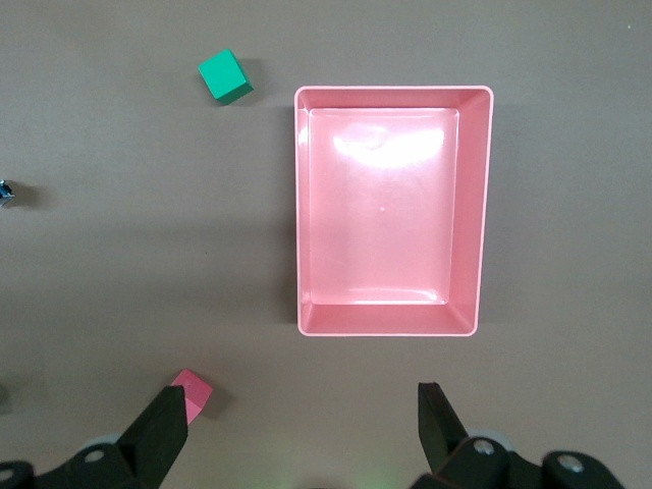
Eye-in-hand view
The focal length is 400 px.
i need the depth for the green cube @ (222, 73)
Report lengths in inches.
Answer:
About 20.4 in from the camera.
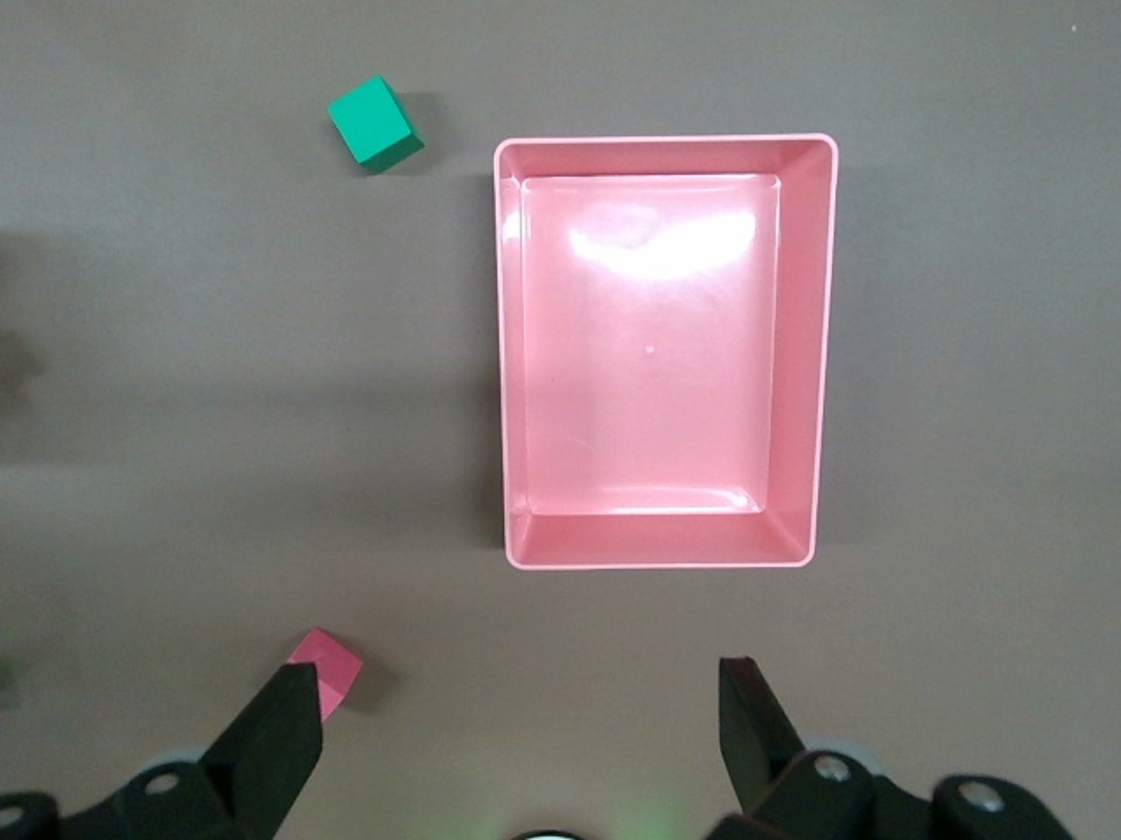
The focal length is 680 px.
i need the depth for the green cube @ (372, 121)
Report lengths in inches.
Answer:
About 20.3 in from the camera.
